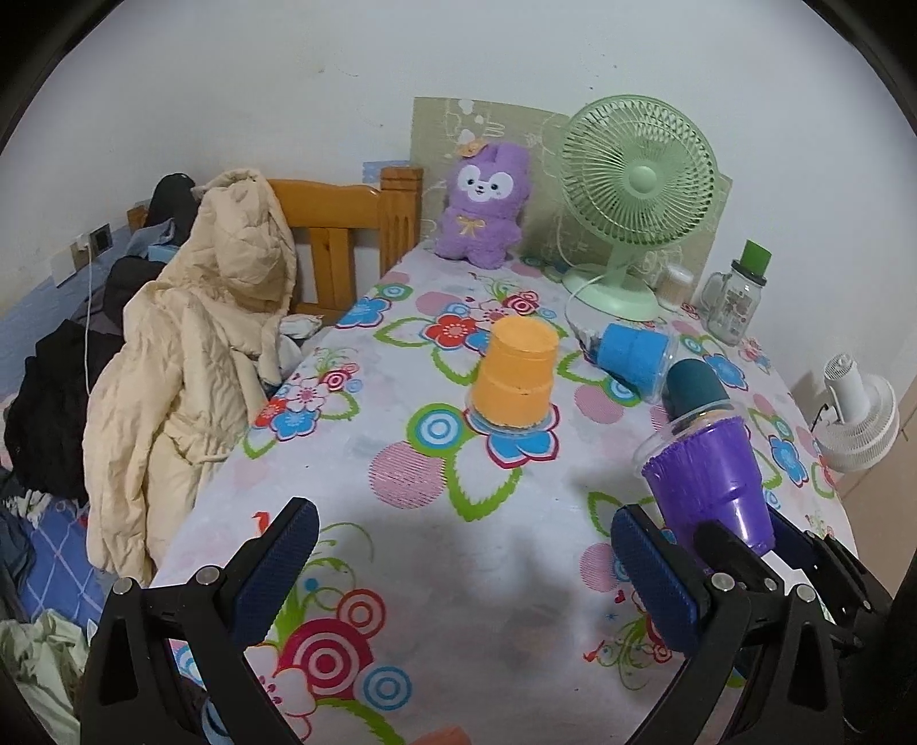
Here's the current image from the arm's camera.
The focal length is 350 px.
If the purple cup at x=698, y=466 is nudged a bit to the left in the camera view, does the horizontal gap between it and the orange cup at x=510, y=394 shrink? yes
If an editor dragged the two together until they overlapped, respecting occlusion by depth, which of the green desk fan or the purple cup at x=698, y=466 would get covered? the green desk fan
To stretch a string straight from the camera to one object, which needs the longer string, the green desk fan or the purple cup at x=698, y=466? the green desk fan
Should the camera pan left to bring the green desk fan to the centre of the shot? no
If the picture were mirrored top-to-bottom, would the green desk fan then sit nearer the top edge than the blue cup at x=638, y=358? no
